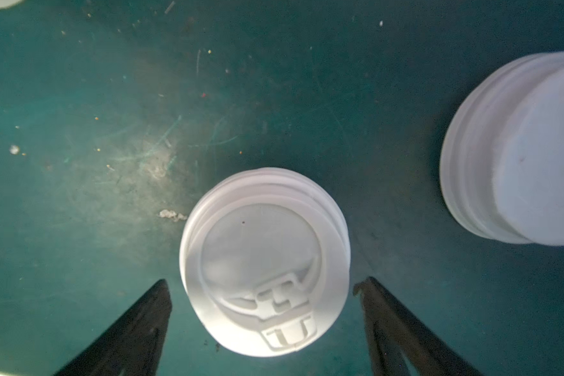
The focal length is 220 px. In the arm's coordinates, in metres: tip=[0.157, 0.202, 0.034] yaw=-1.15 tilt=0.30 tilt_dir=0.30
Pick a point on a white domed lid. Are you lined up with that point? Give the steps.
White domed lid: pixel (265, 264)
Going straight down, the gripper lands at: (261, 294)
Gap right in the picture ≈ 0.002 m
Gap up in the picture ≈ 0.012 m
Picture right, in the arm's axes = (cos(yaw), sin(yaw)) = (cos(-1.15), sin(-1.15)) = (0.408, -0.913)
Picture up, in the arm's axes = (-sin(yaw), cos(yaw)) = (0.913, 0.408)
Move = gap right × picture right + gap up × picture up = 0.002 × (0.408, -0.913) + 0.012 × (0.913, 0.408) = (0.012, 0.003) m
Goal = tip + move = (0.157, 0.202) + (0.012, 0.003) = (0.169, 0.205) m
Distance to move = √(0.012² + 0.003²) = 0.012 m
Lined up (within 0.02 m)? 0.012 < 0.02, so yes
